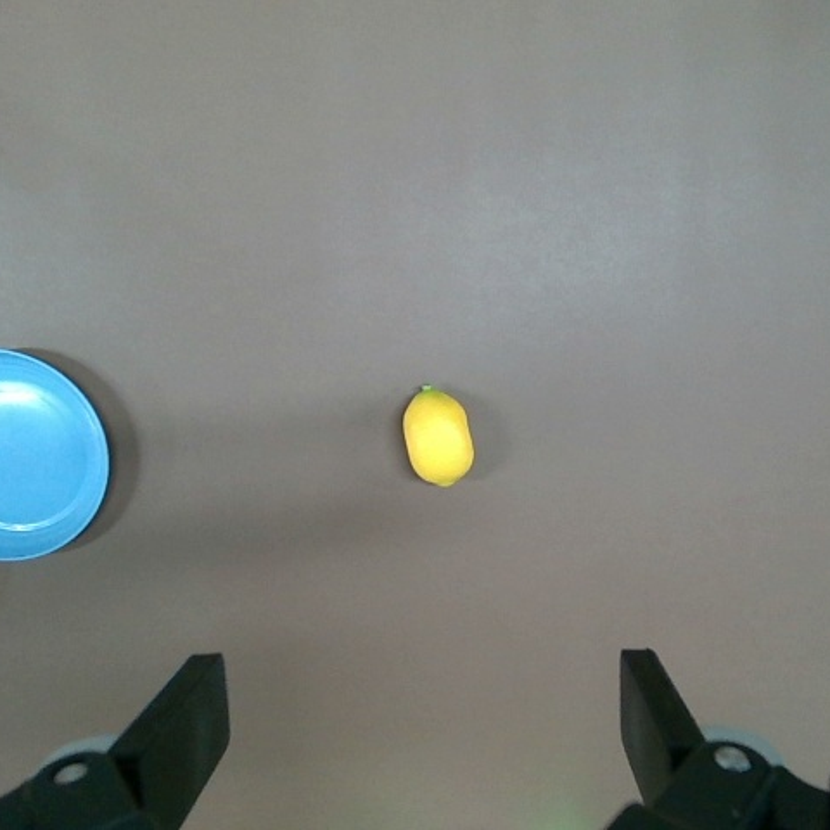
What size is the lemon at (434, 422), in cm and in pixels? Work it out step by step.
Actual size ≈ 9.2 cm
Edge pixels: (426, 386), (448, 485)
Size in pixels = sqrt((448 - 426)^2 + (485 - 386)^2) = 101 px
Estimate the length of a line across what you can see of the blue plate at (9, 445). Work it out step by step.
Actual size ≈ 19.7 cm
Edge pixels: (10, 351), (10, 559)
Size in pixels = 559 - 351 = 208 px
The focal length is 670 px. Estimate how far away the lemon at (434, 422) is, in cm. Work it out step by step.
Distance = focal length * actual size / size in pixels = 670 * 9.2 / 101 = 61.0 cm
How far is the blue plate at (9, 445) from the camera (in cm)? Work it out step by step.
Distance = focal length * actual size / size in pixels = 670 * 19.7 / 208 = 63.5 cm
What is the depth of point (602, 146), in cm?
60.9
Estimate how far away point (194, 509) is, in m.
0.652
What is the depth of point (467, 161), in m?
0.608
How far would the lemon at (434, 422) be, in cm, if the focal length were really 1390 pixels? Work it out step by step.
Distance = focal length * actual size / size in pixels = 1390 * 9.2 / 101 = 126.6 cm
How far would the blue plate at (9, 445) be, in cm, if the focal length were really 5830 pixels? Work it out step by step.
Distance = focal length * actual size / size in pixels = 5830 * 19.7 / 208 = 552.2 cm
